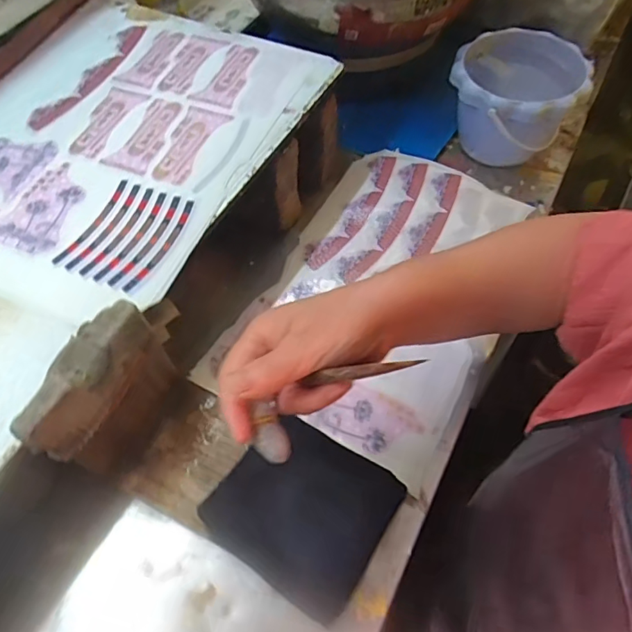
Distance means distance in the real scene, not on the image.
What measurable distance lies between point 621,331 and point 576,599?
15.4cm

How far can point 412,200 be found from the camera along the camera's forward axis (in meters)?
0.638

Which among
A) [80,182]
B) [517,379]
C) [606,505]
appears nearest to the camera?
[606,505]

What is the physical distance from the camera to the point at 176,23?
66.0 cm

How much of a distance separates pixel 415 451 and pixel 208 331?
11.53 inches

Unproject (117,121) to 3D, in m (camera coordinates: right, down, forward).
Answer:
(-0.219, -0.214, 0.556)

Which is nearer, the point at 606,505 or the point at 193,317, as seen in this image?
the point at 606,505

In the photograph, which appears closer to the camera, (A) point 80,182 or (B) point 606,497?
(B) point 606,497

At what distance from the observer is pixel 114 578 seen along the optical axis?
1.404ft

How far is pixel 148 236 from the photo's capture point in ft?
1.502

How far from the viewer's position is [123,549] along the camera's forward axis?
438 mm

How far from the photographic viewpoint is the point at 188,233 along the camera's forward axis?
464mm

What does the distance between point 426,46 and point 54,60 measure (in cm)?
47.8

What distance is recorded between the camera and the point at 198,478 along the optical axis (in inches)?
17.93

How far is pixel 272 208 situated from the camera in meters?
0.581

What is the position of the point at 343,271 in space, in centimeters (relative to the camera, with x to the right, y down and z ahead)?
(3.2, -5.3, 59.5)

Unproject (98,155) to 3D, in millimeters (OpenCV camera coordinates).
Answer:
(-228, -168, 531)

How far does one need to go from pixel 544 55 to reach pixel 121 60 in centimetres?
52.9

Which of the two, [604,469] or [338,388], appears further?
[338,388]

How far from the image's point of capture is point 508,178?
655 mm

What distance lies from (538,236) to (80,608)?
1.566 feet

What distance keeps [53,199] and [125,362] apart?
0.208 meters

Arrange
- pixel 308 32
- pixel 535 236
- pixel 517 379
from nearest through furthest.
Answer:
pixel 535 236 < pixel 308 32 < pixel 517 379
